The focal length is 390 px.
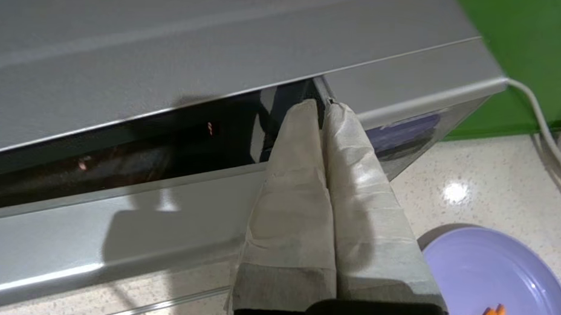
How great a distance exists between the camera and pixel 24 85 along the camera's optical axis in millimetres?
156

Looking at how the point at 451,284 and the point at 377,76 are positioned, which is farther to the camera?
the point at 451,284

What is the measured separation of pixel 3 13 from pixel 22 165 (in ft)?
0.233

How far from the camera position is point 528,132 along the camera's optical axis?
0.533 meters

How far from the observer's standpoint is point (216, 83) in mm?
168

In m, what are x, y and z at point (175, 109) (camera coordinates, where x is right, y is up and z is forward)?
(-0.044, 0.020, 0.161)

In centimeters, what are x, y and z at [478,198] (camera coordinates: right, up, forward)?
(25.1, -5.2, 49.3)

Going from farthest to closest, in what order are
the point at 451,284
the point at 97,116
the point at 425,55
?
1. the point at 451,284
2. the point at 425,55
3. the point at 97,116

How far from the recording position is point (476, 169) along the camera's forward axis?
1.666 feet

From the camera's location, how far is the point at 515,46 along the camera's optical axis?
0.583 m

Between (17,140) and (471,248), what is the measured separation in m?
0.453

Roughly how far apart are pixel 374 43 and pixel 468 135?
385 millimetres

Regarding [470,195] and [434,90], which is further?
[470,195]

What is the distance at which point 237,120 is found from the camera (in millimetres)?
182

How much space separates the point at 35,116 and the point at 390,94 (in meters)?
0.151

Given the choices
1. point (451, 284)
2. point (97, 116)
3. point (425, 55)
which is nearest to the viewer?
point (97, 116)

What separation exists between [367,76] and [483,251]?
1.194ft

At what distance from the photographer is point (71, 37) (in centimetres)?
16.8

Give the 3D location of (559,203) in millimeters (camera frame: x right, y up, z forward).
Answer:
(367, -61, 509)

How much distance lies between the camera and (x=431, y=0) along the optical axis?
20.2 cm

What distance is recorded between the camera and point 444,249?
1.446 ft

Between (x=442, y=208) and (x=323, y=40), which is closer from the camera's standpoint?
(x=323, y=40)

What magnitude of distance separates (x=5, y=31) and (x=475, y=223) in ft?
1.629
